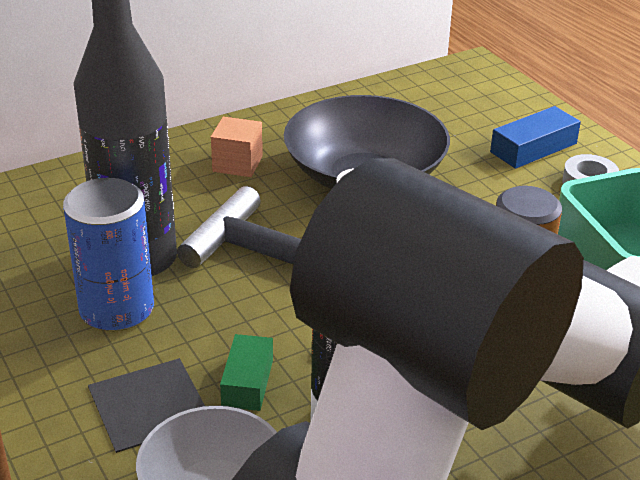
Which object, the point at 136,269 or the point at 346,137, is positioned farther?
the point at 346,137

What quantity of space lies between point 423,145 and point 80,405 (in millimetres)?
480

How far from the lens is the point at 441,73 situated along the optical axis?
135.4 centimetres

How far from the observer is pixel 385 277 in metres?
0.48

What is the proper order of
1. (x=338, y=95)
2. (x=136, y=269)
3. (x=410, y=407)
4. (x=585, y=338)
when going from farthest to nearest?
1. (x=338, y=95)
2. (x=136, y=269)
3. (x=585, y=338)
4. (x=410, y=407)

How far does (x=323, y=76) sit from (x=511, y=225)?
0.97 m

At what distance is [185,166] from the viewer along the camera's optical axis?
117.6 cm

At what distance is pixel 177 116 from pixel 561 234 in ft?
1.70

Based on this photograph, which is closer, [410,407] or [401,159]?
[410,407]

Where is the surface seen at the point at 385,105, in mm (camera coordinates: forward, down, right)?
(1208, -147, 72)

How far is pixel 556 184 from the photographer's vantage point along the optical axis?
45.66 inches

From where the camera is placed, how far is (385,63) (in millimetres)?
1464

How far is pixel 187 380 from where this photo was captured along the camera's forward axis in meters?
0.91

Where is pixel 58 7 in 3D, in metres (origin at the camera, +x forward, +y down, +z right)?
(1.189, -0.251, -0.282)

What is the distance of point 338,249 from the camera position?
1.615 feet

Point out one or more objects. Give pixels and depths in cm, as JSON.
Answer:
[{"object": "bowl", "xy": [363, 135], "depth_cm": 120.9}, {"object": "can", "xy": [109, 253], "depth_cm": 90.7}]

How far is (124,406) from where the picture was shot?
88.6cm
